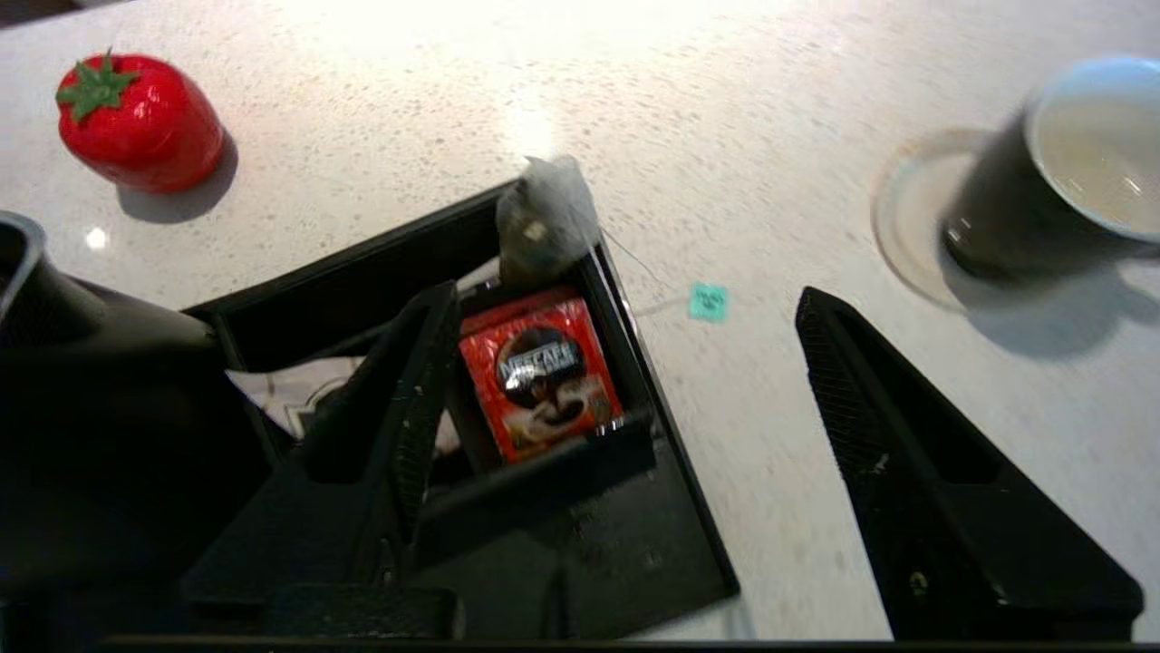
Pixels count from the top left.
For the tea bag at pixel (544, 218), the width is 42 mm.
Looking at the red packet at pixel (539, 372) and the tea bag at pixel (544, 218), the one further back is the red packet.
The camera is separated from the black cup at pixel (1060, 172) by 270 mm.
